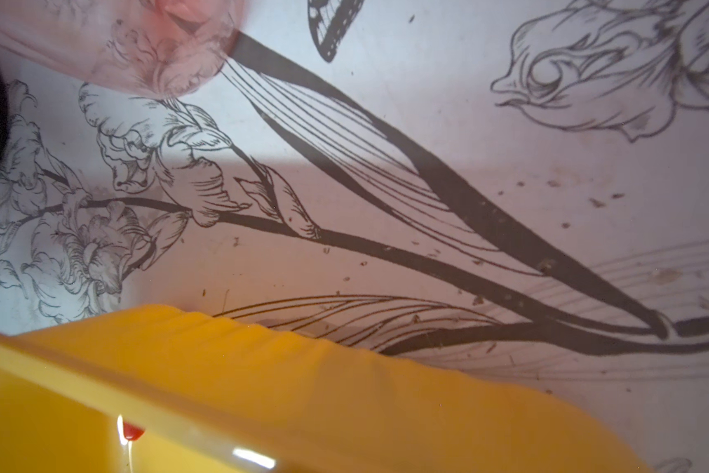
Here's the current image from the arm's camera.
left/right shift for the shallow yellow plastic storage box at 379,426: Right 0.007 meters.
